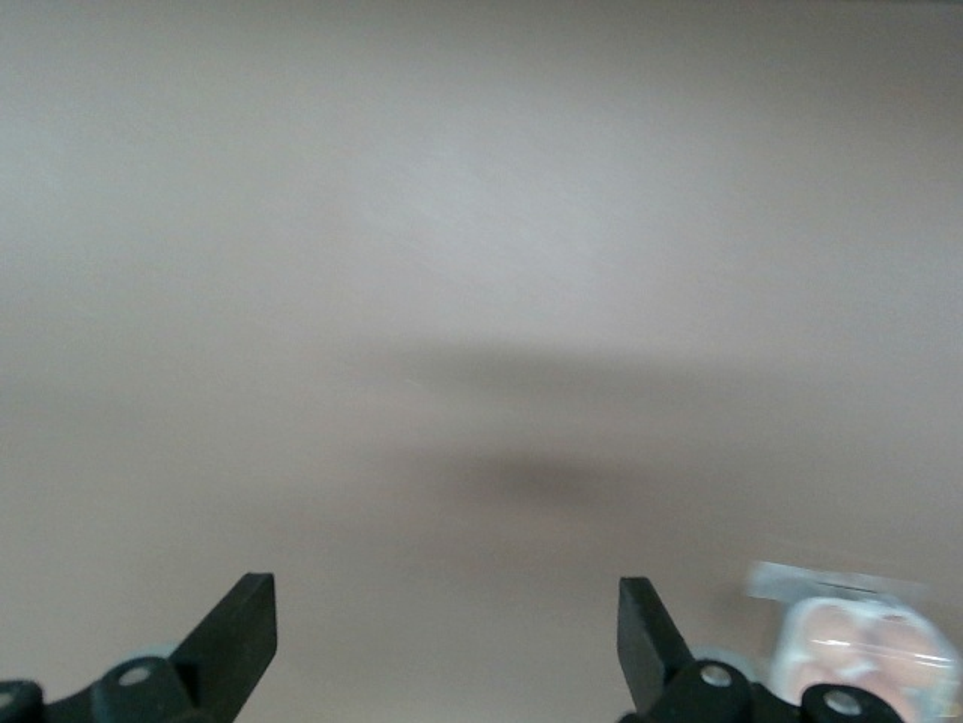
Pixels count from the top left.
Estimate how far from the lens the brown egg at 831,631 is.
17.2 inches.
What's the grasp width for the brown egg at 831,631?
1.7 inches.
